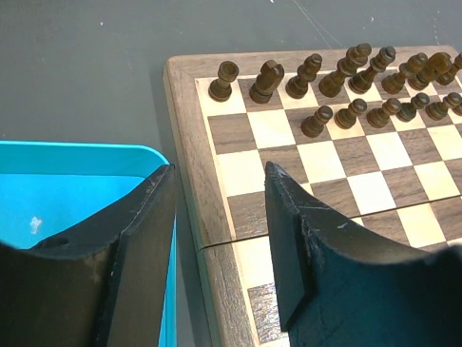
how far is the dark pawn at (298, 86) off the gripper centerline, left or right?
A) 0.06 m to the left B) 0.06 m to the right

B)

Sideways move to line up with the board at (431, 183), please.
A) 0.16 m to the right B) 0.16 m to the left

A)

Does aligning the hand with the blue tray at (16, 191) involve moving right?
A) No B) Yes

A)

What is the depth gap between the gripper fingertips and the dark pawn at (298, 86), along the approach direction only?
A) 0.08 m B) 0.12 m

B)

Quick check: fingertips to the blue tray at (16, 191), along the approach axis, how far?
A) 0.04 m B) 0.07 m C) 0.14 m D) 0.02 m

A)

